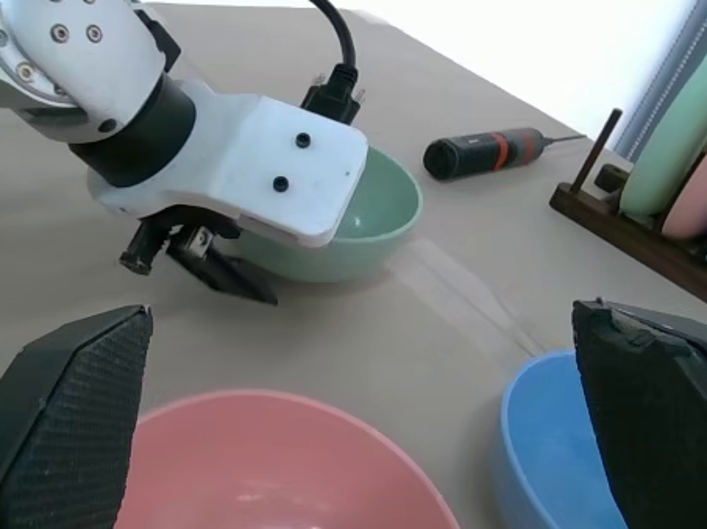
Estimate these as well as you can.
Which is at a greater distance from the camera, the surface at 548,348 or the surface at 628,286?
surface at 628,286
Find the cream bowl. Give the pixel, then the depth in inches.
Not in the image
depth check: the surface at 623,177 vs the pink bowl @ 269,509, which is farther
surface at 623,177
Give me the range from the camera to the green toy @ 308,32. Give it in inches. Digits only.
No green toy visible
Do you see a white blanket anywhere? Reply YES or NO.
NO
